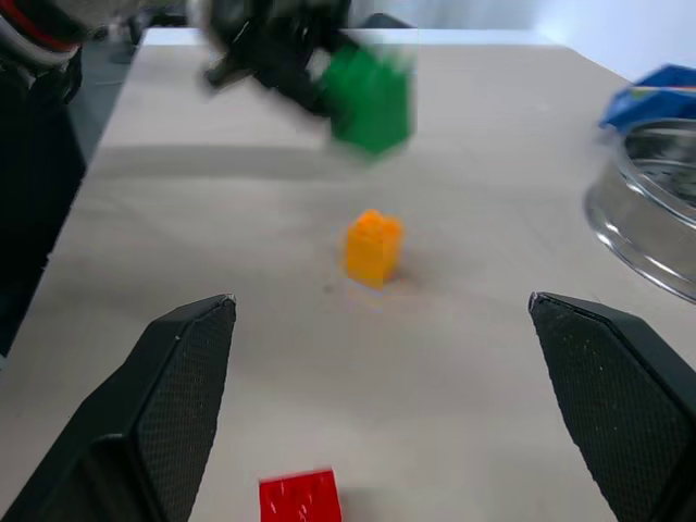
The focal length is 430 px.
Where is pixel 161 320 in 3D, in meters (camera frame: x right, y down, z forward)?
(-0.033, 0.011, 0.076)

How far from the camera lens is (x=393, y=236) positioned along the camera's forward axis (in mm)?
286

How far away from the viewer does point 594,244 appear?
35.8 cm

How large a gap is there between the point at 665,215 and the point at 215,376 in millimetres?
354

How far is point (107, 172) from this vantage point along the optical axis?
394 millimetres

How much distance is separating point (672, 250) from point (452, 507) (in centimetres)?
26.4

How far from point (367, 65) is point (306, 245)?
14.1cm

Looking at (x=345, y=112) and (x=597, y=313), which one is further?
(x=345, y=112)

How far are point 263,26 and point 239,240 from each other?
152 mm

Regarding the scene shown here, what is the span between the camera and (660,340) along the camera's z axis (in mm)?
71

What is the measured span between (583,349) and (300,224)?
282 millimetres

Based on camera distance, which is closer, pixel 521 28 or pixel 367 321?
pixel 367 321

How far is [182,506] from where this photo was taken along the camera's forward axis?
6.8 centimetres

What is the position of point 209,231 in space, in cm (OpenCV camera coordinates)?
(-10.5, -2.3, 33.5)

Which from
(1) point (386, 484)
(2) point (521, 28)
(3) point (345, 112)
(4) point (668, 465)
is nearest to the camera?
(4) point (668, 465)

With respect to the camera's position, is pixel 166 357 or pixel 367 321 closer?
pixel 166 357

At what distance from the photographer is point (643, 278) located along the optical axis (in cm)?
32.9

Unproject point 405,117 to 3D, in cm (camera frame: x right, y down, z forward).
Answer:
(3.7, -8.5, 25.5)

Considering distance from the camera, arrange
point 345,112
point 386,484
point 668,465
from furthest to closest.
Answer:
point 345,112
point 386,484
point 668,465

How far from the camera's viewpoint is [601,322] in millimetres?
77

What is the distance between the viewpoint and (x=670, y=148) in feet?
1.408

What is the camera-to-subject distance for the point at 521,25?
0.866 meters

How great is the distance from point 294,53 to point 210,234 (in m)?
0.152
